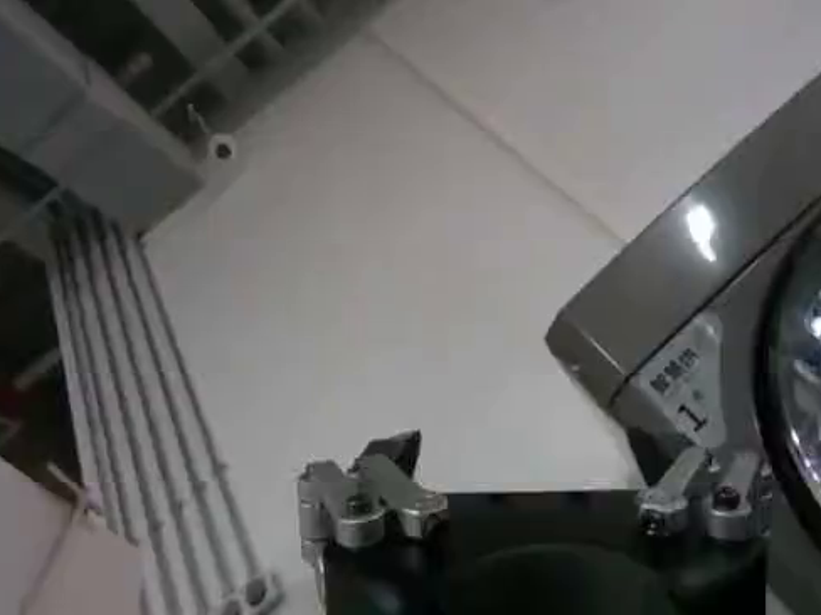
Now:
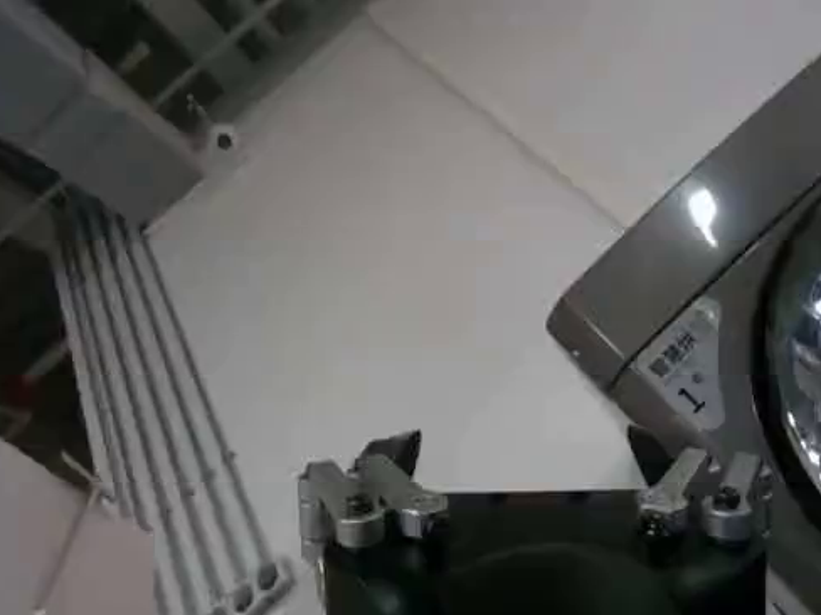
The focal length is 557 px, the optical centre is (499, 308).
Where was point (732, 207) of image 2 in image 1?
[731, 224]
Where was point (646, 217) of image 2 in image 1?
[645, 232]
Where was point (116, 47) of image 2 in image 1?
[118, 56]
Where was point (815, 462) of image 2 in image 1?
[819, 483]
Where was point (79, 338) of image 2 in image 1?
[72, 346]
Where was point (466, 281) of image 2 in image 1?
[464, 294]
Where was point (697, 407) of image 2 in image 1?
[698, 424]
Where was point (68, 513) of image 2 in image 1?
[54, 526]
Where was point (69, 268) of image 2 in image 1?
[64, 274]
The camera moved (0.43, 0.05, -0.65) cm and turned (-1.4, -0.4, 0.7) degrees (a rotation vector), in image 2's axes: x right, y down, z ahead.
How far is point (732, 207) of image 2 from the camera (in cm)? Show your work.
In image 1: (731, 224)
Lens distortion: small
With the camera's turn undone = (731, 224) rotated by (1.4, 0.4, -0.7) degrees = (735, 207)
Shift in x = 735 - 732 = 3 px, too small to triangulate
Estimated depth ≈ 70.0 cm
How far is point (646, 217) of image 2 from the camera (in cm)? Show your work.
In image 1: (645, 232)
Lens distortion: small
With the camera's turn undone = (645, 232) rotated by (1.4, 0.4, -0.7) degrees = (649, 216)
Shift in x = 649 - 646 = 3 px, too small to triangulate
Estimated depth ≈ 72.6 cm
